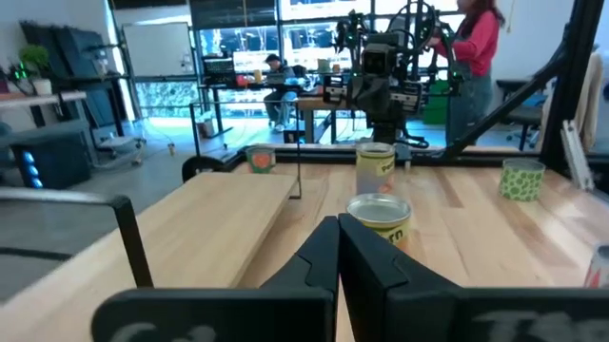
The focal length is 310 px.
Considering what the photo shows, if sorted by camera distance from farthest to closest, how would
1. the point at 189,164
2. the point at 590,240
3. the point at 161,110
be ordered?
the point at 161,110 > the point at 189,164 > the point at 590,240

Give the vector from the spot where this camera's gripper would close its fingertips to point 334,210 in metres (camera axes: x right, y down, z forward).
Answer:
(0.037, 0.044, 0.424)

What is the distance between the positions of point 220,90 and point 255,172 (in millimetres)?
3770

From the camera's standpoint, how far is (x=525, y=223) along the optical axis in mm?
470

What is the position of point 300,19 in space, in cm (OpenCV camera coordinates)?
(-9.2, -195.5, 388.2)

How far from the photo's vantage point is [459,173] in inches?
26.79

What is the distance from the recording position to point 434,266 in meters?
0.383

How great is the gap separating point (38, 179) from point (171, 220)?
3.096m

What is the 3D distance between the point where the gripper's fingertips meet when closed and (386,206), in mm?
232

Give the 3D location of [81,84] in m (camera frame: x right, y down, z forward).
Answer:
(-2.626, -1.043, 3.539)

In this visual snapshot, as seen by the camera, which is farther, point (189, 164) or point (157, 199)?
point (157, 199)

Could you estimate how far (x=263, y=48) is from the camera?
4.070 metres

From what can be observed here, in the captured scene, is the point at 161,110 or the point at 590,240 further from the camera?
the point at 161,110

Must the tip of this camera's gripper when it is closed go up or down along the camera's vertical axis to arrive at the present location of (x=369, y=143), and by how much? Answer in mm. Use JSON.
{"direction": "up", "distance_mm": 72}

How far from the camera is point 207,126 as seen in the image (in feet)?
13.579

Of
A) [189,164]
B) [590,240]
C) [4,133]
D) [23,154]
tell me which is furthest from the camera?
[4,133]

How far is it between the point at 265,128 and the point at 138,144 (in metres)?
1.576

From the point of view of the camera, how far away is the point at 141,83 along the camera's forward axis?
449.9cm

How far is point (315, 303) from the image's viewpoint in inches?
1.38

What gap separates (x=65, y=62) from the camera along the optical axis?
141.80 inches

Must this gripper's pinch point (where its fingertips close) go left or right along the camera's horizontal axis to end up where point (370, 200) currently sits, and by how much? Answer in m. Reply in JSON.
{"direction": "right", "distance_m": 0.059}

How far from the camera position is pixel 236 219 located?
0.426m

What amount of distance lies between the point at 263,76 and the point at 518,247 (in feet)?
12.292

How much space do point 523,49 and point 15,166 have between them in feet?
18.254

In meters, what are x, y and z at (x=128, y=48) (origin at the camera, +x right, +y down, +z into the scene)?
(-2.516, -1.762, 4.302)

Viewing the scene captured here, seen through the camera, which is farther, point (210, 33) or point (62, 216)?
point (210, 33)

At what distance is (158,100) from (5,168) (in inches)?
85.26
